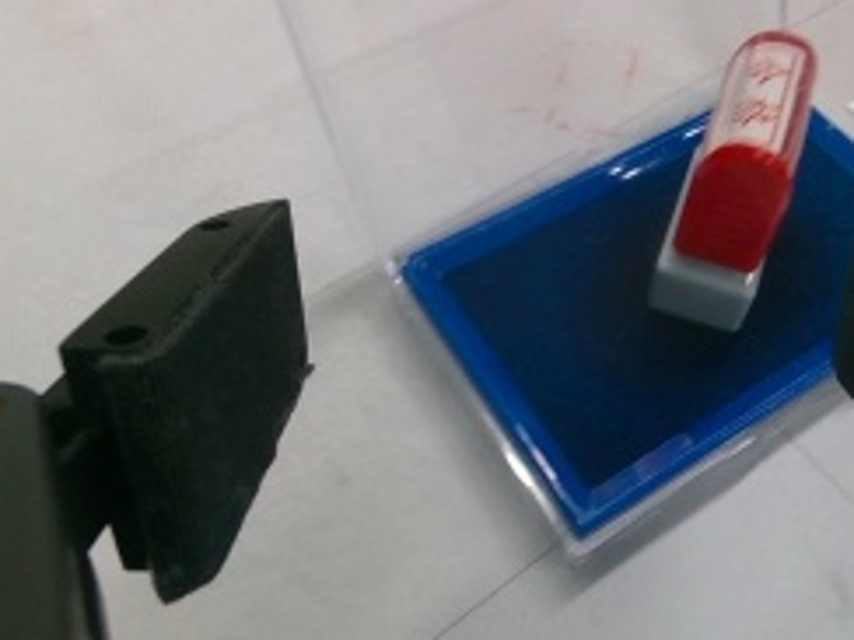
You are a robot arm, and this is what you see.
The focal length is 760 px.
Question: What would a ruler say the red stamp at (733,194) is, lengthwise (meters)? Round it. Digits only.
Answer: 0.07

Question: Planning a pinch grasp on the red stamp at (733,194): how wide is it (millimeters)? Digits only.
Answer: 20

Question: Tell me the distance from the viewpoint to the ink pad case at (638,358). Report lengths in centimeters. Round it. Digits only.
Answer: 18

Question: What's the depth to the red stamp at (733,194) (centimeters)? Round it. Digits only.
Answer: 15

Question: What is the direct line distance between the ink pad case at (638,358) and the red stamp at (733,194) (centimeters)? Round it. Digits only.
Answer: 5

